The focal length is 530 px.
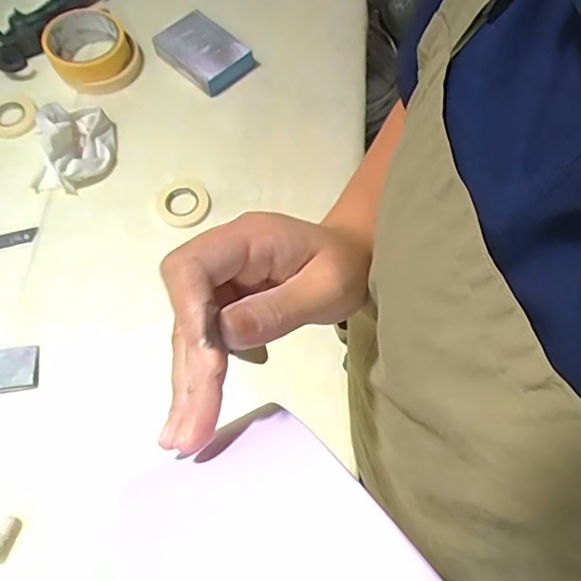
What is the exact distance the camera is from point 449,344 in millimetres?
192

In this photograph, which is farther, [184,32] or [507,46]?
[184,32]

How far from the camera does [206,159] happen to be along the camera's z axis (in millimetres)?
588

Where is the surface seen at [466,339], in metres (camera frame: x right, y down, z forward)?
(0.062, 0.017, 0.186)

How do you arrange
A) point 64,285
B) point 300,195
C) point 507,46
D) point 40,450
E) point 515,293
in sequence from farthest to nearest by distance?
point 300,195 → point 64,285 → point 40,450 → point 507,46 → point 515,293

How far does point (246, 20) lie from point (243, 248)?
59.4 cm

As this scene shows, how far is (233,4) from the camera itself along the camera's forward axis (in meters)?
0.699

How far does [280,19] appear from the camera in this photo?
682 mm

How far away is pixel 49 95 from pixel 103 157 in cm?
11.1

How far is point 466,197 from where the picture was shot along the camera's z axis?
0.186 m

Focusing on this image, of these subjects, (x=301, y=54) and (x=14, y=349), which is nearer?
(x=14, y=349)

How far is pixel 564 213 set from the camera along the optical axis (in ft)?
0.528

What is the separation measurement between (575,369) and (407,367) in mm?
71

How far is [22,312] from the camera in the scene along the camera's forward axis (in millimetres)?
504

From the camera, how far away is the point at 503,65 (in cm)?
19.2

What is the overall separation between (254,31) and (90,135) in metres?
0.266

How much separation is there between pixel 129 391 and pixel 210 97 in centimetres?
34.3

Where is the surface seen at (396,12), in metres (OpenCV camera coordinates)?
(0.292, -0.760, 1.471)

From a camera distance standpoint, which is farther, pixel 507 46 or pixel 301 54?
pixel 301 54

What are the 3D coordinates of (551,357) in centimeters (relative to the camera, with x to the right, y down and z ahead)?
(7.9, 2.0, 15.9)

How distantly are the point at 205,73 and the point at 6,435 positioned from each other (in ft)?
1.377

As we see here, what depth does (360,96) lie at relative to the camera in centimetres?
63.0

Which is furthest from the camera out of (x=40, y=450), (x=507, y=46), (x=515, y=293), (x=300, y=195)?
(x=300, y=195)
